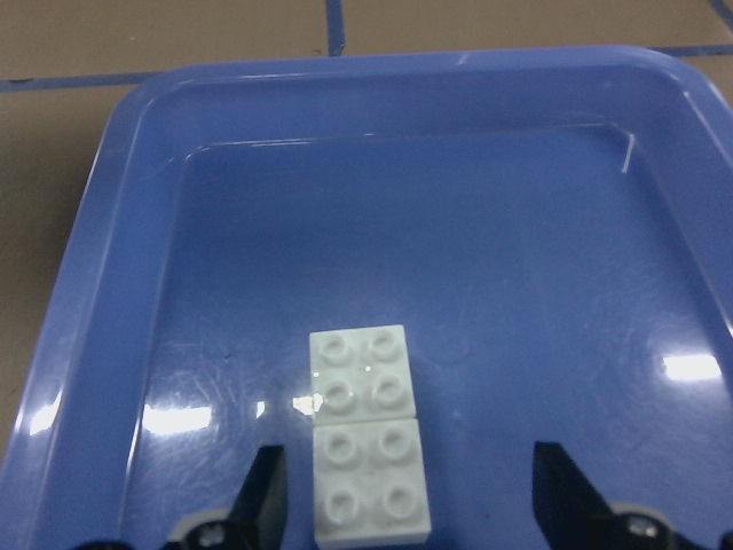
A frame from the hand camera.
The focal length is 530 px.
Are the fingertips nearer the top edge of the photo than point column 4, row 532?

Yes.

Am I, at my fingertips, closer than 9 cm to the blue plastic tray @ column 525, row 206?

no

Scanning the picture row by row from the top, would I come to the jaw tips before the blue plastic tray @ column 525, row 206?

No.

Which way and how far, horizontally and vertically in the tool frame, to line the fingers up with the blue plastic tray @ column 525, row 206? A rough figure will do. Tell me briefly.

Shift 6 cm right and 8 cm up.

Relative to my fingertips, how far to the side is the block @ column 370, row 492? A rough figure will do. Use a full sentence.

For the fingers to line up with the block @ column 370, row 492, the hand should shift 1 cm left.

